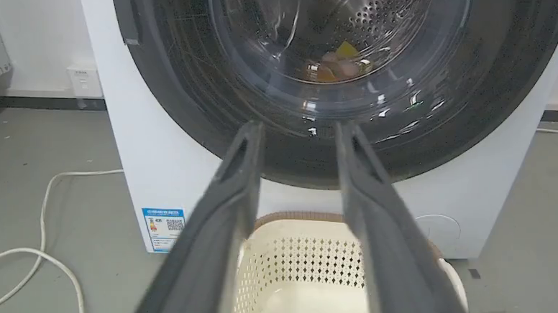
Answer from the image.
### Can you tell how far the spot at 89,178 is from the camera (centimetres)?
89.5

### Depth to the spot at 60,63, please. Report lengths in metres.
1.068

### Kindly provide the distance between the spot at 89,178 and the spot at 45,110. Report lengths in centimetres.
44.8

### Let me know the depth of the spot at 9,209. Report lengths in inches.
32.3

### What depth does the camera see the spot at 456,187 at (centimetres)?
54.4

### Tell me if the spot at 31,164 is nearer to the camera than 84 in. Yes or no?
yes

